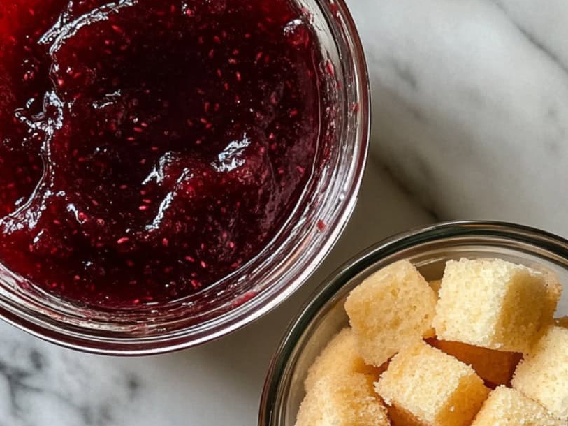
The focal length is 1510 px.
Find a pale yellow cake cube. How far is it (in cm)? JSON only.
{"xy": [492, 304], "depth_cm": 33.7}
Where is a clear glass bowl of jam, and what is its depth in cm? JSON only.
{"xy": [124, 107], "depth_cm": 33.9}
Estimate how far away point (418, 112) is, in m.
0.388
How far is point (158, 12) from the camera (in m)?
0.339
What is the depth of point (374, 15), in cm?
38.7
